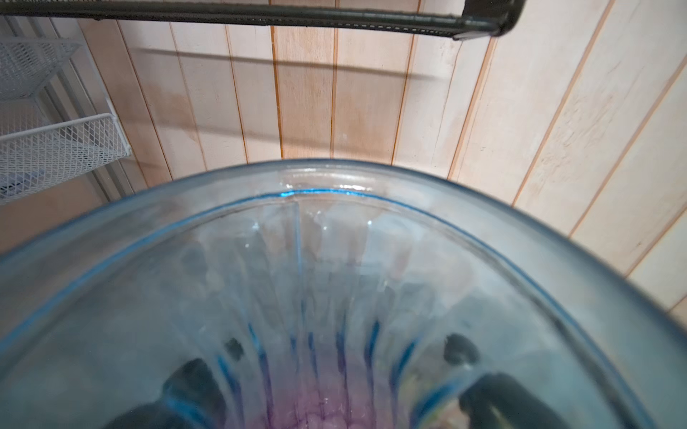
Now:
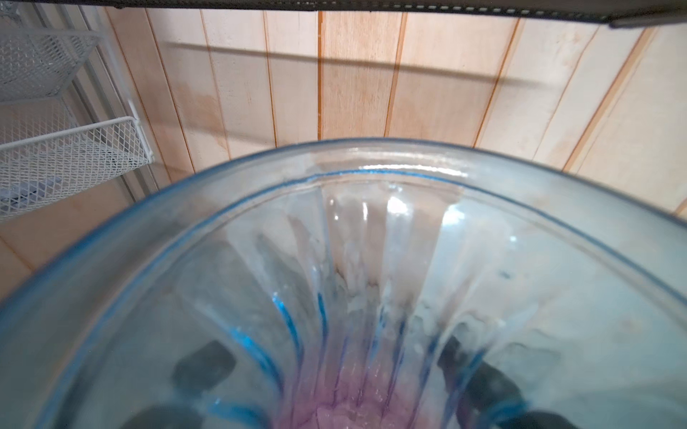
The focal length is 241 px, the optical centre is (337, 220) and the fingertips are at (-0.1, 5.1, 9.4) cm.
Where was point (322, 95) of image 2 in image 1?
[279, 91]
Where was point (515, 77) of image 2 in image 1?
[417, 73]
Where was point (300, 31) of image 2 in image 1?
[257, 40]
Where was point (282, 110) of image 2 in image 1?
[247, 105]
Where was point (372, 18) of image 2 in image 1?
[312, 30]
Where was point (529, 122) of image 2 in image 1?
[432, 106]
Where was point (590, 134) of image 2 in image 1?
[472, 112]
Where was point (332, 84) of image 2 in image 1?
[286, 82]
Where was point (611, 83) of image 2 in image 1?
[477, 75]
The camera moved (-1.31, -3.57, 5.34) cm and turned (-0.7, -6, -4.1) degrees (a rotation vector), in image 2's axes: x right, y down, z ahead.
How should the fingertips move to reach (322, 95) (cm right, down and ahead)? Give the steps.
Match in image 1: (279, 91)
Lens distortion: small
Without the rotation = (279, 91) rotated by (0.7, 6, 4.1) degrees = (314, 87)
Shift in x = 314 - 322 = -8 px, too small to triangulate
Depth ≈ 22.2 cm
Right of the camera ≈ -1.3 cm
Down from the camera ≈ -10.8 cm
Offset = (right, down, depth) - fingertips = (-1.3, -10.8, 22.2) - (-0.1, 5.1, 9.4) = (-1.2, -15.9, 12.8) cm
If I closed now, would that point be between the fingertips? no
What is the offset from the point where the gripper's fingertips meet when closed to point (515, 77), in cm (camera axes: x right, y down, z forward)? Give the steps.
Match in image 1: (417, 73)
Lens distortion: small
Without the rotation = (417, 73) rotated by (0.7, 6, 4.1) degrees = (458, 70)
Shift in x = 458 - 515 = -57 px
Pixels from centre = 458 - 337 = 121 px
Depth = (focal length * move right - pixels from centre * move ahead) / shift = (241 * (-1.31) - 121 * 5.34) / (-57) = (-315.71 - 646.14) / (-57) = -961.85 / (-57) = 16.9 cm
Right of the camera ≈ 12.5 cm
Down from the camera ≈ -9.5 cm
Offset = (right, down, depth) - fingertips = (12.5, -9.5, 16.9) - (-0.1, 5.1, 9.4) = (12.6, -14.6, 7.5) cm
If I closed now, would that point be between the fingertips? no
